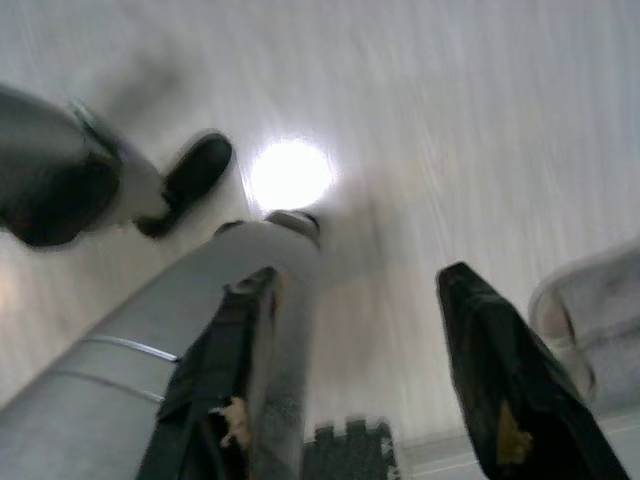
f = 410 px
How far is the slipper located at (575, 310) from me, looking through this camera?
61.2 centimetres

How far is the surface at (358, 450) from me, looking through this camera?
62.7 centimetres

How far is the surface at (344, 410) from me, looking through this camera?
64.5 centimetres

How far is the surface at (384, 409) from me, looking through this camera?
64.2 centimetres

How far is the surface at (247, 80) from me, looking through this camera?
58.8 centimetres

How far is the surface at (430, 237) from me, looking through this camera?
61.2 centimetres

